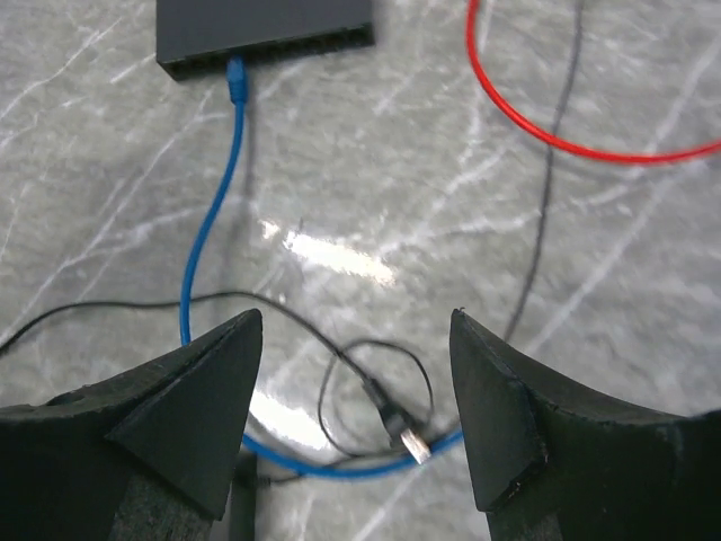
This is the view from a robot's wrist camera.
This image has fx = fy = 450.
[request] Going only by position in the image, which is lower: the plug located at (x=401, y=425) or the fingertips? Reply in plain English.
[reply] The plug located at (x=401, y=425) is lower in the image.
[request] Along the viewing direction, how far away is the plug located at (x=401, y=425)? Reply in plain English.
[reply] Relative to the camera, the plug located at (x=401, y=425) sits at a depth of 10.2in.
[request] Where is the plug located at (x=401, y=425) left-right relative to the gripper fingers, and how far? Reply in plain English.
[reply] The sideways correction needed to align the end effector with the plug located at (x=401, y=425) is 1.0in right.
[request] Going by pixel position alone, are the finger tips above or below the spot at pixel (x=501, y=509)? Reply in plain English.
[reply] In the 2D image, the finger tips are above the spot at pixel (x=501, y=509).
